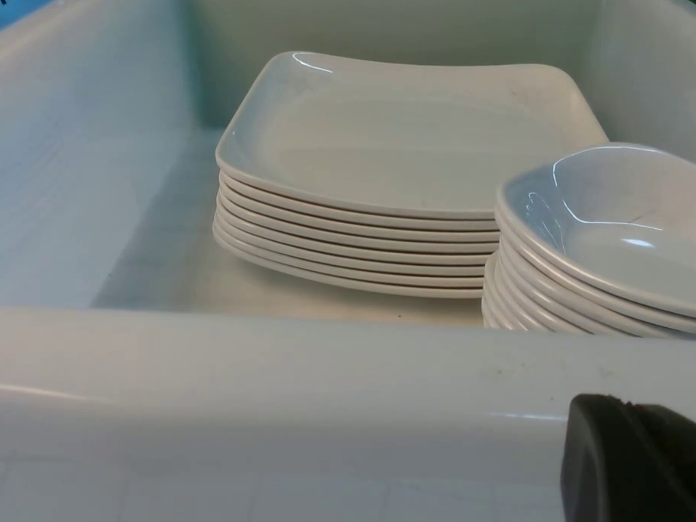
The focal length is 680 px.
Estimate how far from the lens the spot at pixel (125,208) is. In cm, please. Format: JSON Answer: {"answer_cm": 45.7}
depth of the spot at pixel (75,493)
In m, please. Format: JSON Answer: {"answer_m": 0.141}
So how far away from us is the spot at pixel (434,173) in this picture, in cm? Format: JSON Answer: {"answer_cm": 44.7}
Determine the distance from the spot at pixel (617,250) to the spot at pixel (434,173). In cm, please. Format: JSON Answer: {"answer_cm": 16.7}
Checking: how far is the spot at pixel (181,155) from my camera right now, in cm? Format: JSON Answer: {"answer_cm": 56.2}
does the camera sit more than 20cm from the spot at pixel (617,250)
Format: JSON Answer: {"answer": true}
